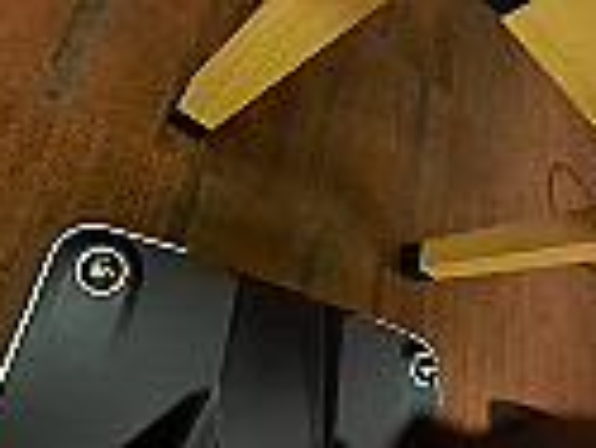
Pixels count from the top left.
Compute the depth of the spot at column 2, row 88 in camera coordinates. Roughly 70.4 centimeters from the viewpoint.
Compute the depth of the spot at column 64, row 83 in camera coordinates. Roughly 76.0 centimeters from the viewpoint.
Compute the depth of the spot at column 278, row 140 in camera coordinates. Roughly 102.5 centimeters from the viewpoint.
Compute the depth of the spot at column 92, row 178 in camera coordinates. Roughly 75.8 centimeters from the viewpoint.
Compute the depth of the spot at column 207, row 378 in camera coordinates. Roughly 51.1 centimeters from the viewpoint.
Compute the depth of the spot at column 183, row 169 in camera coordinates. Roughly 86.2 centimeters from the viewpoint.
